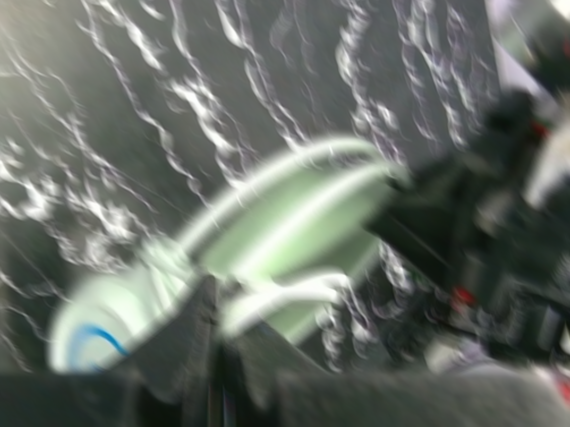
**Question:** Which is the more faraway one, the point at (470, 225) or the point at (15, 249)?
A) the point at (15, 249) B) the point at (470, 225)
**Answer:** A

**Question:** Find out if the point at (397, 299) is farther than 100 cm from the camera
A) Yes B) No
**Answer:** B

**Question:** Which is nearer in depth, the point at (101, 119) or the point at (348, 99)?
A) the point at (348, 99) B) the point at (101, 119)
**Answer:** B

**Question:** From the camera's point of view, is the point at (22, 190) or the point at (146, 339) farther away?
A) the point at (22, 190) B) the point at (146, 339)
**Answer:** A

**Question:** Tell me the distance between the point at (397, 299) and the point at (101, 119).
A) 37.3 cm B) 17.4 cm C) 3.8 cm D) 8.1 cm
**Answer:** A

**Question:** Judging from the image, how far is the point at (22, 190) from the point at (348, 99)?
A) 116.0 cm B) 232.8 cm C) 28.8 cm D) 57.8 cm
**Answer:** C

